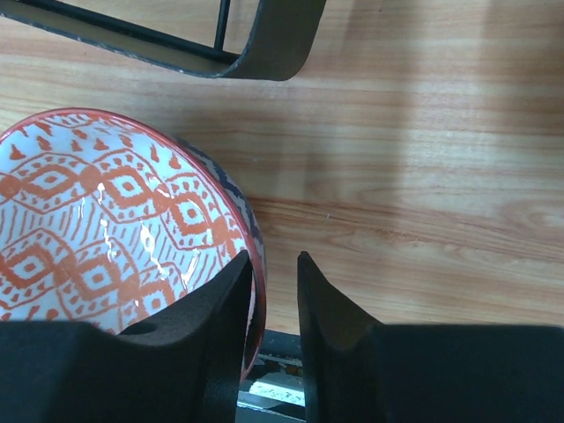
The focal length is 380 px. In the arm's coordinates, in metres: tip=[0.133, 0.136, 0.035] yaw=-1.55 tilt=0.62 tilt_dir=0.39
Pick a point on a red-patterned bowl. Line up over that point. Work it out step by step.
Red-patterned bowl: at (95, 229)
Spot straight below the gripper: (289, 237)
Offset right in the image ≈ -0.084 m
Offset up in the image ≈ 0.004 m
Image right, in the arm's axes = (cos(yaw), sin(yaw)) = (cos(-1.55), sin(-1.55)) = (0.021, -1.000)
Image up, in the arm's axes = (-sin(yaw), cos(yaw)) = (1.000, 0.021)
Move = offset right × image right + offset up × image up = -0.084 × (0.021, -1.000) + 0.004 × (1.000, 0.021) = (0.002, 0.084) m
New position = tip + move = (0.133, 0.136) + (0.002, 0.084) = (0.135, 0.220) m
Distance to move = √(0.002² + 0.084²) = 0.084 m
Lined up already (within 0.02 m)? 0.084 ≥ 0.02, so no
